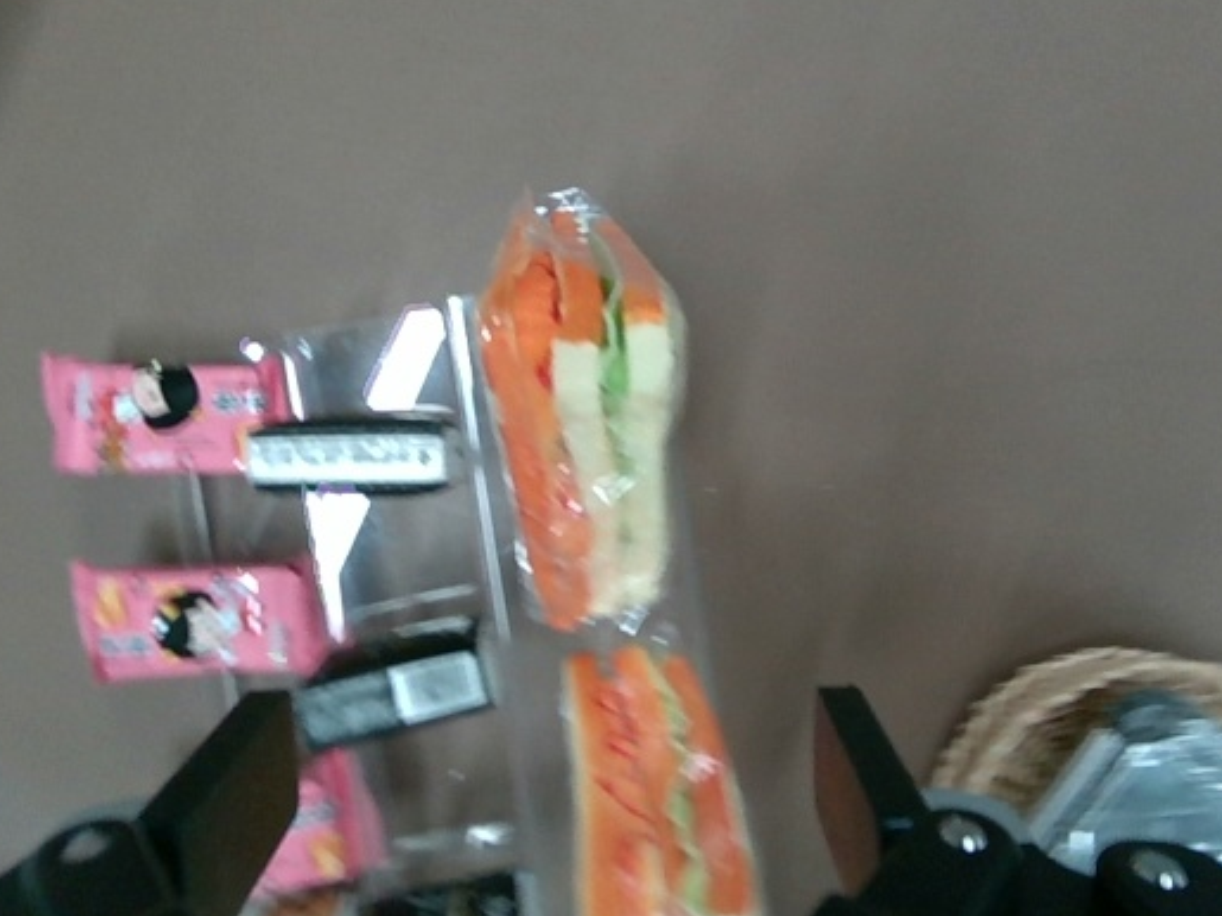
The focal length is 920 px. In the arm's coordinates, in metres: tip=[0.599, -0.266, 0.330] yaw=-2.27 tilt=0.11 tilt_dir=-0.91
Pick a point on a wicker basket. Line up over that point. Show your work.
Wicker basket: pixel (1180, 762)
Going straight down, the gripper lands at: (582, 543)
Offset right in the image ~ 0.277 m
Offset up in the image ~ -0.135 m
Image right, in the arm's axes = (cos(yaw), sin(yaw)) = (cos(-2.27), sin(-2.27)) = (-0.644, -0.765)
Image up, in the arm's axes = (-sin(yaw), cos(yaw)) = (0.765, -0.644)
Move = offset right * image right + offset up * image up = 0.277 * (-0.644, -0.765) + (-0.135) * (0.765, -0.644) = (-0.282, -0.125) m
Target = tip + move = (0.599, -0.266) + (-0.282, -0.125) = (0.317, -0.391) m
Distance to move = sqrt((-0.282)**2 + (-0.125)**2) = 0.308 m
Lined up before moving (within 0.02 m)? 0.308 >= 0.02, so no
